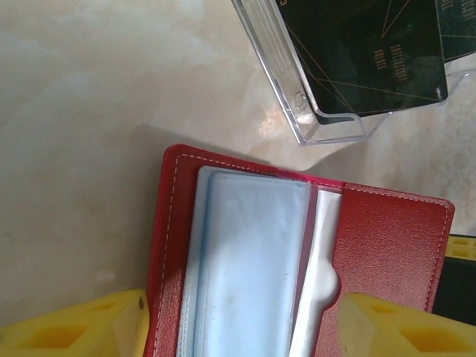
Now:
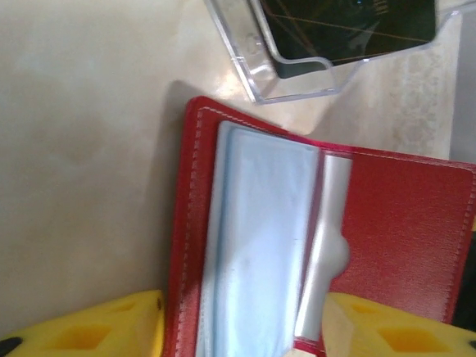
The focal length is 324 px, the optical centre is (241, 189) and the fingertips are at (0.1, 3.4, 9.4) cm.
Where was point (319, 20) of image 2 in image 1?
[352, 82]
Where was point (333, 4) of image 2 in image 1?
[362, 72]
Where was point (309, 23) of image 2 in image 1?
[344, 85]
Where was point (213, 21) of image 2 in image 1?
[270, 84]
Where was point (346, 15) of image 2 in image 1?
[372, 80]
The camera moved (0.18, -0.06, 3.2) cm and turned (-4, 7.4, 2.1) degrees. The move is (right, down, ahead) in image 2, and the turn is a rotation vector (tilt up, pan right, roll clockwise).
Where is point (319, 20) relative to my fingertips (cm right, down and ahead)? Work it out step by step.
Match in image 1: (352, 82)
Lens distortion: small
Without the rotation = (352, 82) rotated by (4, -7.4, -2.1) degrees = (305, 57)
Shift in y = 57 - 20 = 37 px
Pixels from centre = 57 - 189 = -132 px
Depth = (focal length · move down - pixels from centre · move ahead) / shift = (324 · (-0.06) - (-132) · 3.2) / 37 = (-19.44 - (-422.4)) / 37 = 402.96 / 37 = 10.9 cm
Right of the camera = (x - centre x) · depth / focal length = (319 - 241) · 10.9 / 324 = 2.6 cm
Down from the camera = (y - centre y) · depth / focal length = (20 - 189) · 10.9 / 324 = -5.7 cm
From the fingertips = (right, down, depth) - fingertips = (2.6, -5.7, 10.9) - (0.1, 3.4, 9.4) = (2.5, -9.1, 1.5) cm
Between the fingers? no
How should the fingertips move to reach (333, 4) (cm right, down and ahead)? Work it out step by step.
Match in image 1: (362, 72)
Lens distortion: small
Without the rotation = (362, 72) rotated by (4, -7.4, -2.1) degrees = (314, 47)
Shift in y = 47 - 4 = 43 px
Pixels from centre = 47 - 189 = -142 px
Depth = (focal length · move down - pixels from centre · move ahead) / shift = (324 · (-0.06) - (-142) · 3.2) / 43 = (-19.44 - (-454.4)) / 43 = 434.96 / 43 = 10.1 cm
Right of the camera = (x - centre x) · depth / focal length = (333 - 241) · 10.1 / 324 = 2.9 cm
Down from the camera = (y - centre y) · depth / focal length = (4 - 189) · 10.1 / 324 = -5.8 cm
From the fingertips = (right, down, depth) - fingertips = (2.9, -5.8, 10.1) - (0.1, 3.4, 9.4) = (2.8, -9.2, 0.7) cm
Between the fingers? no
